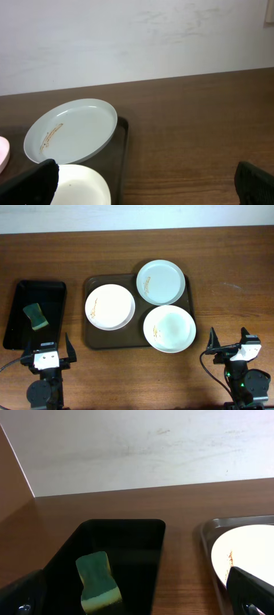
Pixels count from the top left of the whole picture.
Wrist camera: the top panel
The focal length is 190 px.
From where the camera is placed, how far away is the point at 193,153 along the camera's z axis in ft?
1.035

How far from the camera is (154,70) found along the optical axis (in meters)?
0.604

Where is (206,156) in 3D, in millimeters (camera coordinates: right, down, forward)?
(117, 91, 305)

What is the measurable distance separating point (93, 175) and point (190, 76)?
444mm

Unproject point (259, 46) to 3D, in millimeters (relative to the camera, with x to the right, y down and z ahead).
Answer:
(373, -170, 541)

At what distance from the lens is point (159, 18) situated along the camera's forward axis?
525 millimetres

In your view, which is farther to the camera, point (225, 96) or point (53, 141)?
point (225, 96)

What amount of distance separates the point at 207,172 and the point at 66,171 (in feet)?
0.730

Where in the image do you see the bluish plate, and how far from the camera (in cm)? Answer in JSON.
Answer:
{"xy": [73, 136], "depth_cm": 39.7}

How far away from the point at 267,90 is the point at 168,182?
0.372 m

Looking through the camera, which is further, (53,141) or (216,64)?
(216,64)

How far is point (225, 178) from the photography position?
0.264 meters

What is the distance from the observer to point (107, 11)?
1.730ft

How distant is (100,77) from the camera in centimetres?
62.9

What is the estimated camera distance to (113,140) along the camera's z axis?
37.6 centimetres

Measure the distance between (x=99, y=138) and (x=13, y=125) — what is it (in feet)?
0.864

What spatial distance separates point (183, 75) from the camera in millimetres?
606

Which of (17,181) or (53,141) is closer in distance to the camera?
(17,181)
